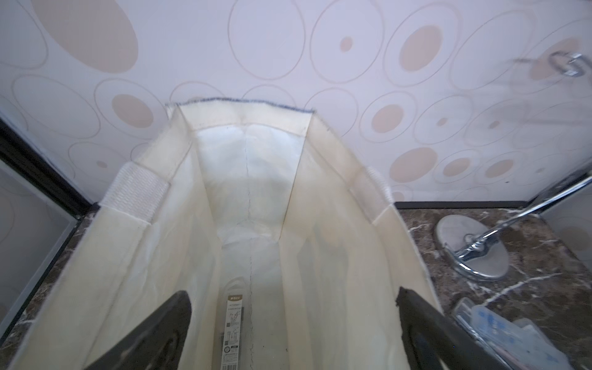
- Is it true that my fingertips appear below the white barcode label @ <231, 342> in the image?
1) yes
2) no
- 2)
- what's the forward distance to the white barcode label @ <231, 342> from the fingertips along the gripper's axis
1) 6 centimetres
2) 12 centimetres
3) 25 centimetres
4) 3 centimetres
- 2)
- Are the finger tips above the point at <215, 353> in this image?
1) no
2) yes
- 2)
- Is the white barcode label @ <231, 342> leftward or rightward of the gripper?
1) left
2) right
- 1)
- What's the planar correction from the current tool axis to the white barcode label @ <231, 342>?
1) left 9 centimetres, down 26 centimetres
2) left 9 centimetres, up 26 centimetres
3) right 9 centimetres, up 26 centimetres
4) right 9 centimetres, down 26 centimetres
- 1)
